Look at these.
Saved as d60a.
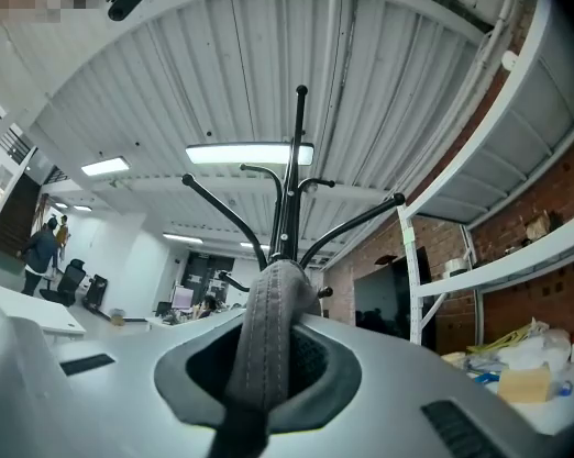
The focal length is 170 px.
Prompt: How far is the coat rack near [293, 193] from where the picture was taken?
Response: 1.1 feet

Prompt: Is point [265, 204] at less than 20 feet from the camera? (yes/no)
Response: yes

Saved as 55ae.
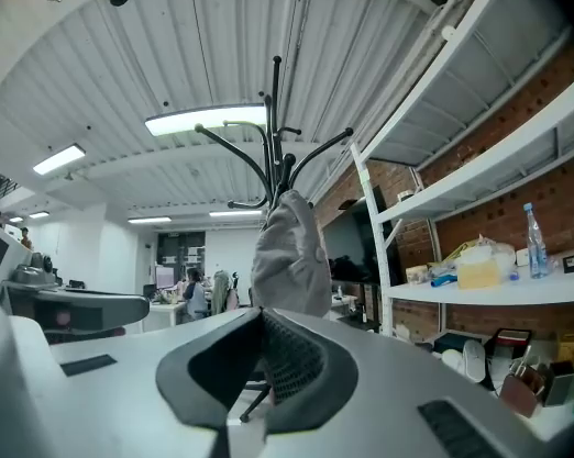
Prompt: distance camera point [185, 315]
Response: 6.5 feet

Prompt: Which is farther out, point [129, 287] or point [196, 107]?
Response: point [129, 287]

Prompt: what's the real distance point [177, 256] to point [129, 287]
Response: 5.4 feet

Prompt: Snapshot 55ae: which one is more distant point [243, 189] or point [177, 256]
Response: point [177, 256]

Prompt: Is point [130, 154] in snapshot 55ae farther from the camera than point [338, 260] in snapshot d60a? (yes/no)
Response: no

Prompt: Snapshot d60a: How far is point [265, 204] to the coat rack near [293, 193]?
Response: 8.1 feet

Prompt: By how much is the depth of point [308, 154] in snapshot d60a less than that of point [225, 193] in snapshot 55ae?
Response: 6.7 feet

